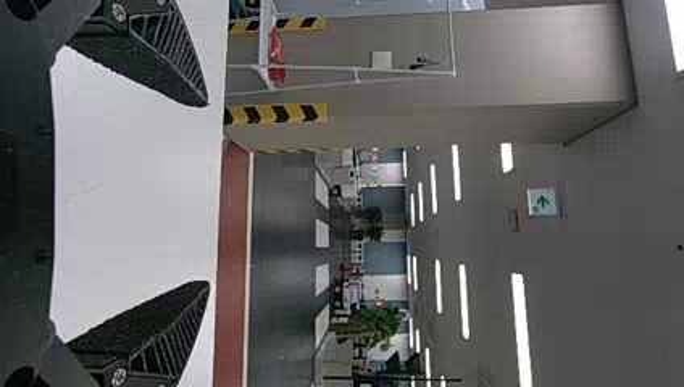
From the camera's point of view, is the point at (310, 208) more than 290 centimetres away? yep
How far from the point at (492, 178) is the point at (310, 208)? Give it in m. roughly 3.068 metres
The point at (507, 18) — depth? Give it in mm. roughly 2293 millimetres
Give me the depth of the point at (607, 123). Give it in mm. roughly 2426 millimetres
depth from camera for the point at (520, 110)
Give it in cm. roughly 227.2 centimetres
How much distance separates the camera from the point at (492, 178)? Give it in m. roughly 4.736 metres
